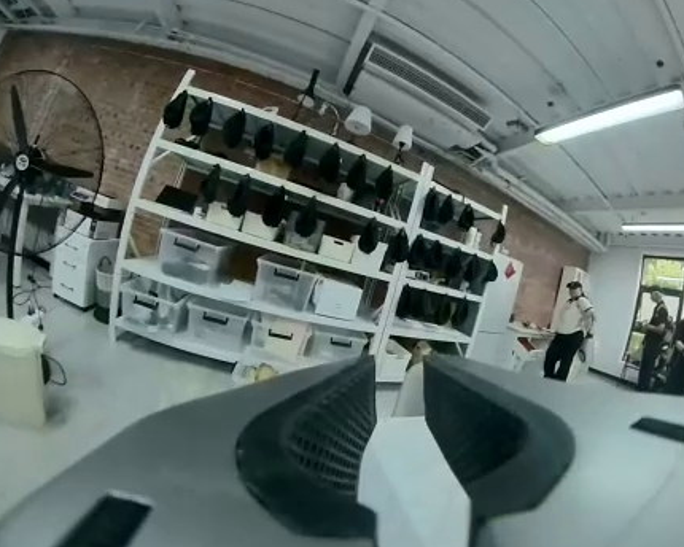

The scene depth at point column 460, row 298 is 2.25 meters.
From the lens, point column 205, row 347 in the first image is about 1.90 meters away.
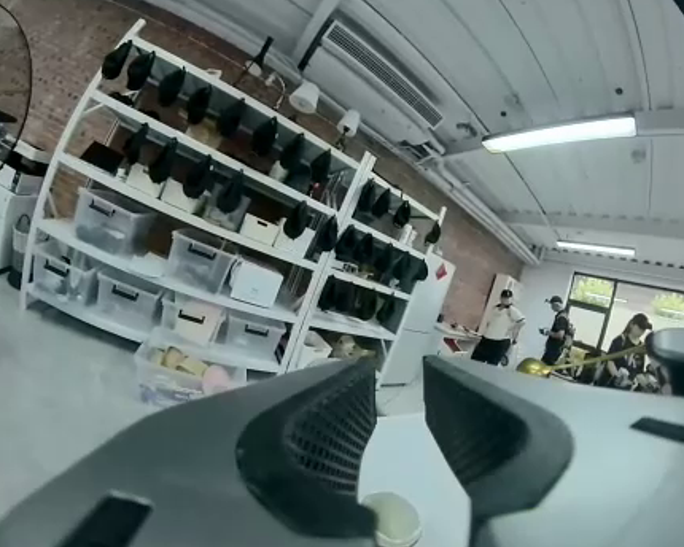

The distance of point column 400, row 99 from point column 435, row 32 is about 0.71 meters.
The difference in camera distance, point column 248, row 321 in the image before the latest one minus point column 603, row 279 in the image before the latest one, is -1.52 meters.
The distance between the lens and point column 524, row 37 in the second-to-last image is 0.95 meters.
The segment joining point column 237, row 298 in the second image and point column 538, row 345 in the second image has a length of 6.19 meters.
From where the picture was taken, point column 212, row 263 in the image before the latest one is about 1.84 meters away.
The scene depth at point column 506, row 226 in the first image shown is 3.17 meters.
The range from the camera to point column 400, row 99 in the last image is 1.90 meters.
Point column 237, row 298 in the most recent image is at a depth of 1.82 meters.
